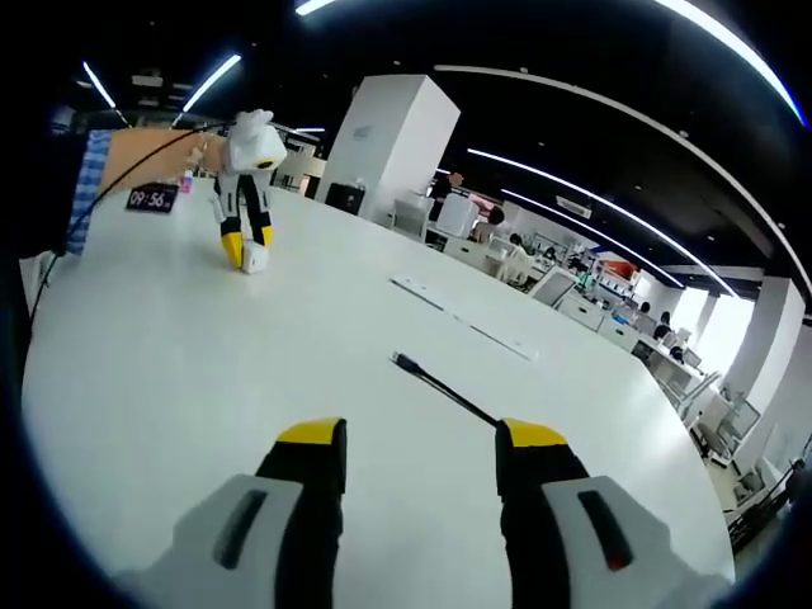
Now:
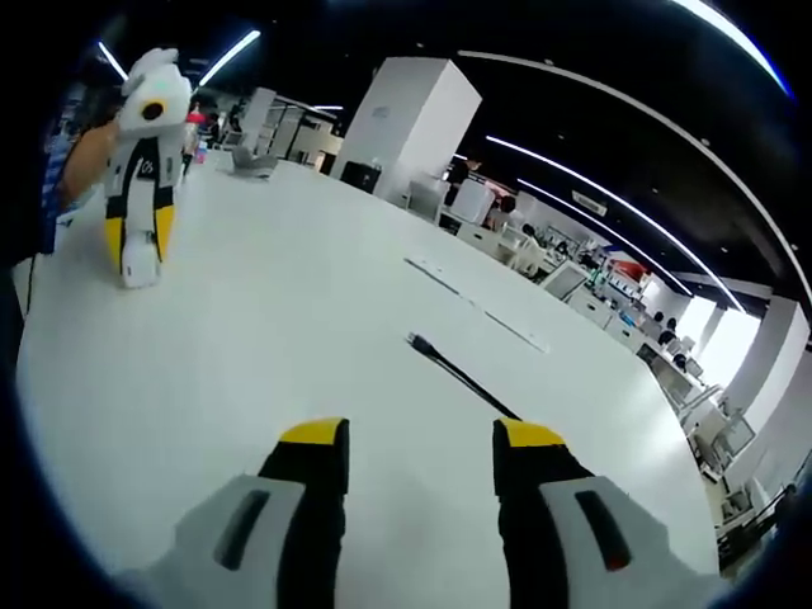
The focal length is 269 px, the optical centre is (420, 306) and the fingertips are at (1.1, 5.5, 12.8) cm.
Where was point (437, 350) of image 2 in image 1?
[422, 366]
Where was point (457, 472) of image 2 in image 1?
[448, 483]
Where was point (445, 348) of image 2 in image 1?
[429, 364]
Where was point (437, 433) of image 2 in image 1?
[425, 446]
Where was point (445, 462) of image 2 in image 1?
[436, 473]
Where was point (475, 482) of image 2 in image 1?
[467, 492]
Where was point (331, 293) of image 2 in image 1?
[318, 318]
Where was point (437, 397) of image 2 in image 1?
[423, 412]
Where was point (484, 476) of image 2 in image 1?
[476, 485]
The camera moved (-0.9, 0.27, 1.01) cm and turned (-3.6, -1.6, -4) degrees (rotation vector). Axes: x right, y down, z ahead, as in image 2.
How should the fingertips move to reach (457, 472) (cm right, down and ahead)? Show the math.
Same point in image 1: (448, 483)
Lens distortion: too large to triangulate
Depth ~ 14.4 cm
Right of the camera ~ 2.3 cm
Down from the camera ~ 10.4 cm
Offset = (right, down, depth) - fingertips = (2.3, 10.4, 14.4) - (1.1, 5.5, 12.8) = (1.2, 4.9, 1.6) cm
Between the fingers? no
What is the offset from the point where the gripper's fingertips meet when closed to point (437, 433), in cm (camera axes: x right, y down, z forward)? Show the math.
Same point in image 1: (425, 446)
Lens distortion: too large to triangulate
Depth ~ 17.0 cm
Right of the camera ~ 1.1 cm
Down from the camera ~ 8.8 cm
Offset = (right, down, depth) - fingertips = (1.1, 8.8, 17.0) - (1.1, 5.5, 12.8) = (0.0, 3.3, 4.2) cm
Between the fingers? no
